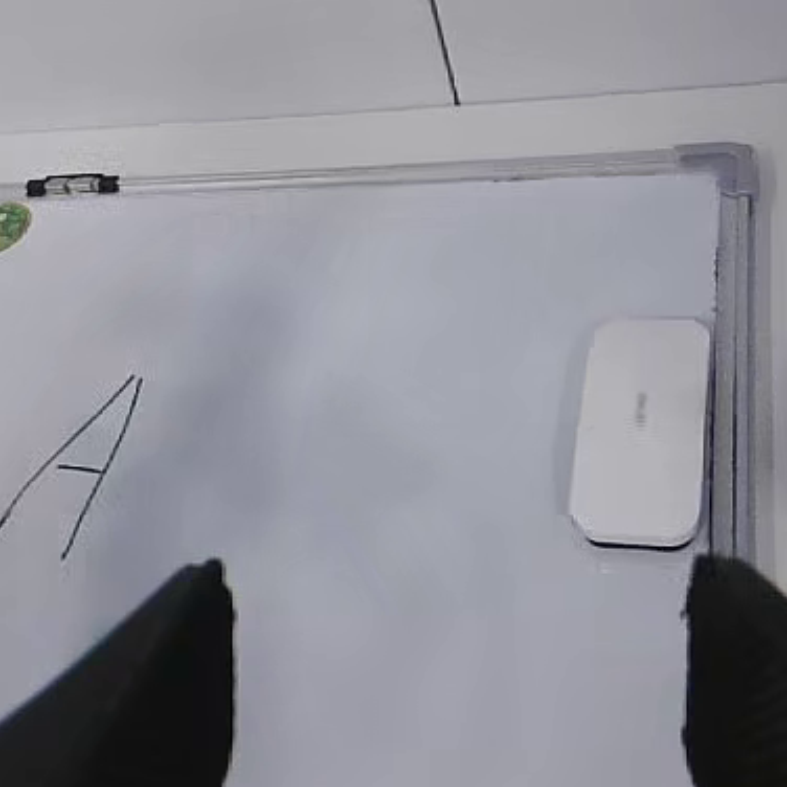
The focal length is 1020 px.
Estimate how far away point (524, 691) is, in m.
0.467
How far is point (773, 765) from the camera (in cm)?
9.4
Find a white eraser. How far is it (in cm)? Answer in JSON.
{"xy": [643, 396], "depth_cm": 50.9}
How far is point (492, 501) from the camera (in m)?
0.528
